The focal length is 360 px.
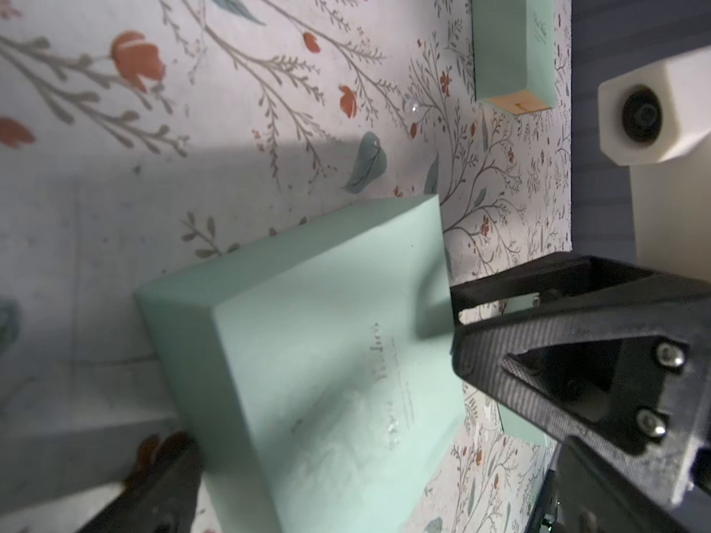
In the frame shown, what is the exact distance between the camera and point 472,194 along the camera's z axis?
0.827 feet

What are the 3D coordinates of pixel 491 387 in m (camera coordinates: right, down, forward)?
(0.041, 0.033, 0.106)

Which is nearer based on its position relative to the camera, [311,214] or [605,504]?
[605,504]

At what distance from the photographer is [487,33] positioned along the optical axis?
9.30 inches

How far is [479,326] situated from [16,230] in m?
0.11

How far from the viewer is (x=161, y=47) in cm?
9.2

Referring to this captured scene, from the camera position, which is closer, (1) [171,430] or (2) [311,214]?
(1) [171,430]

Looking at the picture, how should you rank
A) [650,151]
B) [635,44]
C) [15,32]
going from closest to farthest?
[15,32]
[650,151]
[635,44]

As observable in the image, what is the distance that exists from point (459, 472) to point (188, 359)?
22.7 centimetres

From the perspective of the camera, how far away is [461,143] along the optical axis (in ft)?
0.77

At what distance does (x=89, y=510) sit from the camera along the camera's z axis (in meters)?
0.09

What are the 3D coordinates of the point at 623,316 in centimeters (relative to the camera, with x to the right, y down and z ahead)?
(7.4, 1.3, 9.5)

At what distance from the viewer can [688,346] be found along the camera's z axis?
0.09m

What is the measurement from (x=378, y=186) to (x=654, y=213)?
4.38 inches

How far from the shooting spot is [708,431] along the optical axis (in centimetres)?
9.7

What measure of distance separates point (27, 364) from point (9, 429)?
0.038 feet

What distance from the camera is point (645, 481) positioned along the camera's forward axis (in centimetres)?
10.1

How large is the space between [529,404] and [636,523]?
4.1cm

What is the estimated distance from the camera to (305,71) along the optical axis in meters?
0.13

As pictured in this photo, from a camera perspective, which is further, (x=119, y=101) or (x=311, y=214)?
(x=311, y=214)

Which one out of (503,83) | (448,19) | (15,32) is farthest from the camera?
(503,83)

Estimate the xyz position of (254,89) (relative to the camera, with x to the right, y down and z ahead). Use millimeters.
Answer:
(-31, -52, 112)

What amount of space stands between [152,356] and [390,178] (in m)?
0.12
